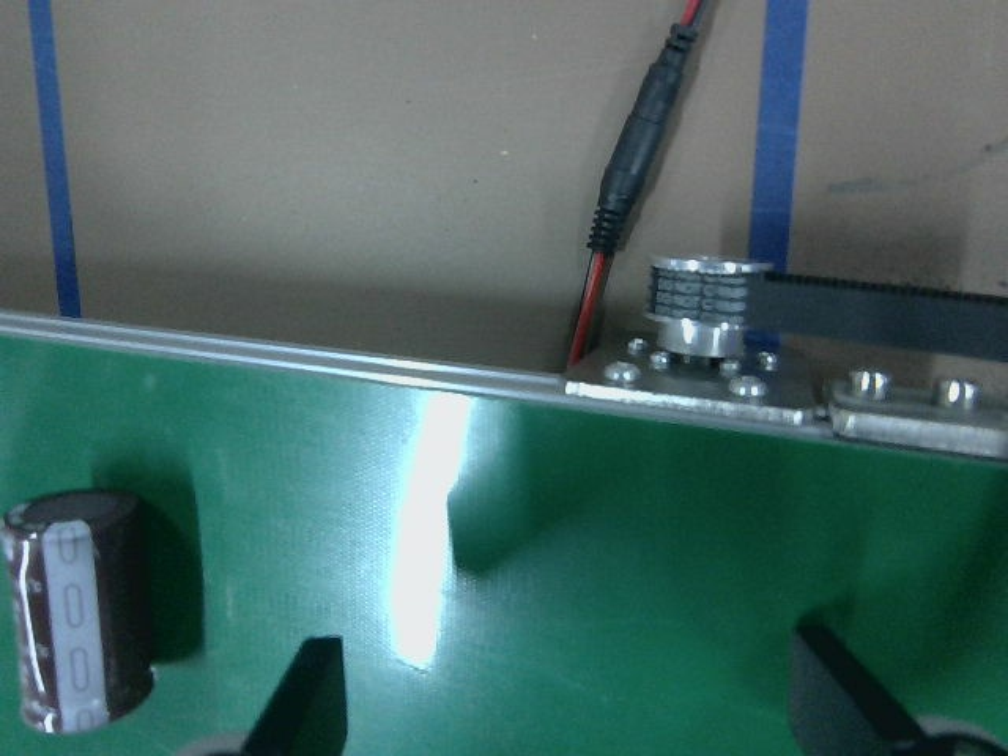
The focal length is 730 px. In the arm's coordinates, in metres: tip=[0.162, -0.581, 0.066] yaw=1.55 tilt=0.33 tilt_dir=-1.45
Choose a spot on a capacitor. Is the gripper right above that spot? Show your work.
Capacitor: at (74, 555)
Spot straight below the gripper: (562, 646)
Gap right in the picture ≈ -0.110 m
Gap up in the picture ≈ 0.018 m
Picture right, in the arm's axes = (cos(yaw), sin(yaw)) = (cos(1.55), sin(1.55)) = (0.021, 1.000)
Picture up, in the arm's axes = (-sin(yaw), cos(yaw)) = (-1.000, 0.021)
Move = gap right × picture right + gap up × picture up = -0.110 × (0.021, 1.000) + 0.018 × (-1.000, 0.021) = (-0.020, -0.110) m
New position = tip + move = (0.162, -0.581) + (-0.020, -0.110) = (0.142, -0.691) m
Length of the move = √((-0.020)² + (-0.110)²) = 0.112 m
Lined up (within 0.02 m)? 0.112 ≥ 0.02, so no
